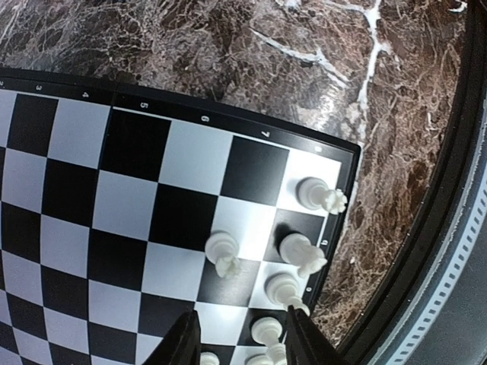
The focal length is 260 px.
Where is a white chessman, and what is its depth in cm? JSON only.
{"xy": [222, 247], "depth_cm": 13.1}
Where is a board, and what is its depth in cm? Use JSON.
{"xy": [122, 175], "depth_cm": 12.2}
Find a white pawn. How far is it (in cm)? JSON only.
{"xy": [298, 252], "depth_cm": 12.8}
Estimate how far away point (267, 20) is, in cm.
14.0
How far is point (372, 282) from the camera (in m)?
0.179
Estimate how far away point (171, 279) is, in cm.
13.3
